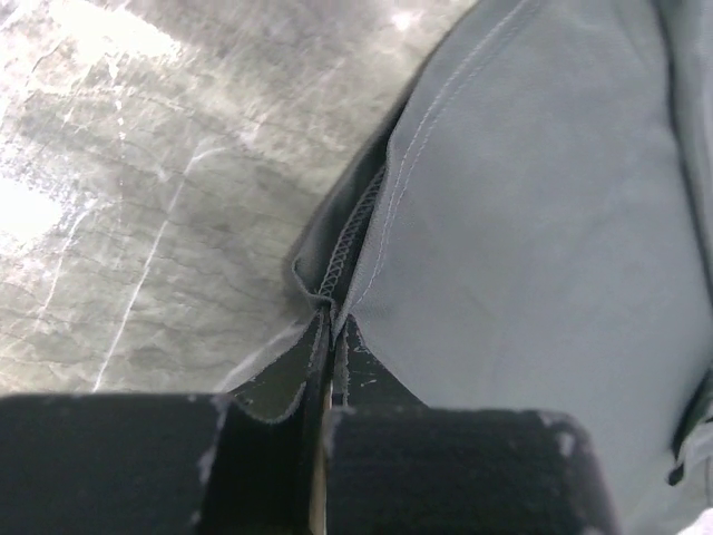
Does point column 701, row 183 appear closer to the camera than point column 614, row 76 in this picture? Return a boolean.
false
Camera distance of point column 165, row 258? I need it in cm. Reply in plain English.
Roughly 14.4 cm from the viewpoint.
Can you estimate how far point column 614, row 99 is from point column 286, row 239? I need it in cm. Reply in plain English.
I'd say 17.2 cm.
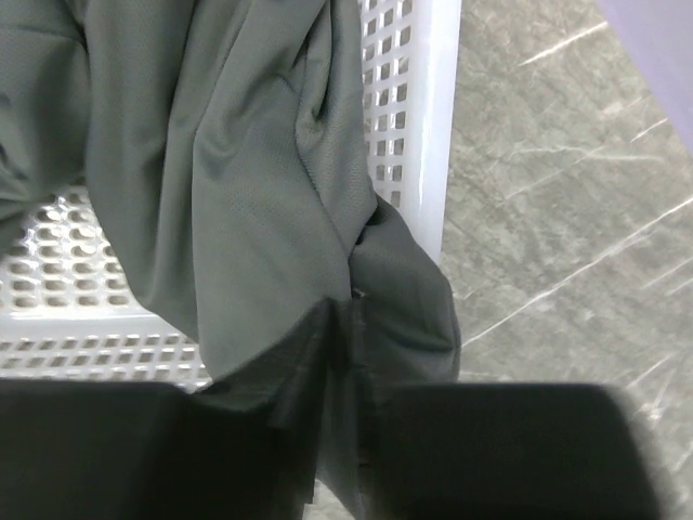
Does point column 278, row 194 appear closer to the camera than point column 56, row 159 in this picture? Return a boolean.
true
Camera distance of point column 486, row 212? I need it in cm. Reply in plain English.
Roughly 28.2 cm from the viewpoint.
Can you estimate how far point column 486, row 212 is from point column 99, row 100? I need it in cm. Reply in plain English.
I'd say 22.4 cm.
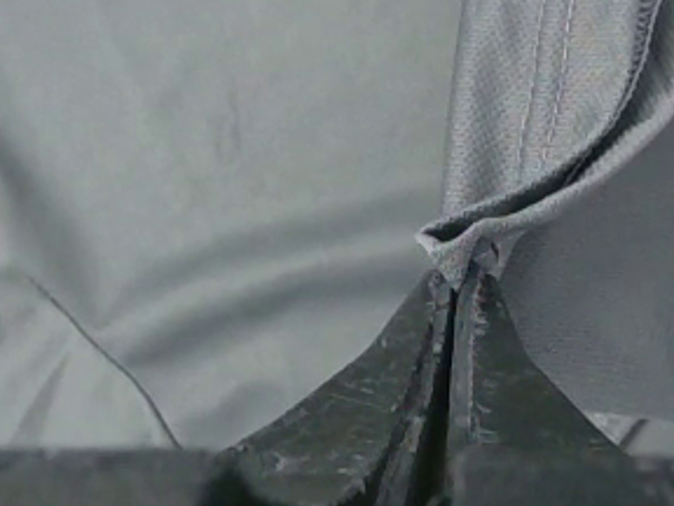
Does point column 29, row 69 appear closer to the camera than point column 345, row 29 in this picture? Return a boolean.
false
Camera distance of point column 200, row 315? I need it in cm. Reply in plain English.
Roughly 31.4 cm from the viewpoint.
Can you estimate how far point column 345, row 29 is from point column 29, row 69? I need it in cm. Reply in plain English.
I'd say 12.5 cm.
